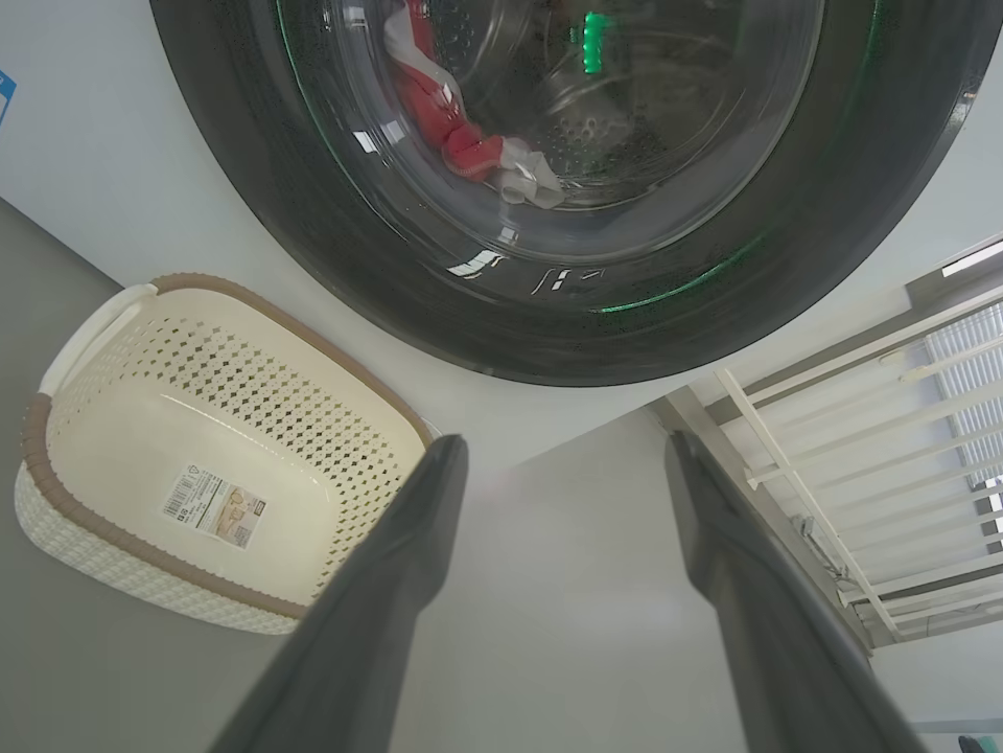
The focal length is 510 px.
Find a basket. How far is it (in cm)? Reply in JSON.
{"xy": [224, 448], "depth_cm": 50.3}
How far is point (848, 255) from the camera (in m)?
0.347
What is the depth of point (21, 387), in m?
0.384
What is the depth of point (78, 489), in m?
0.390
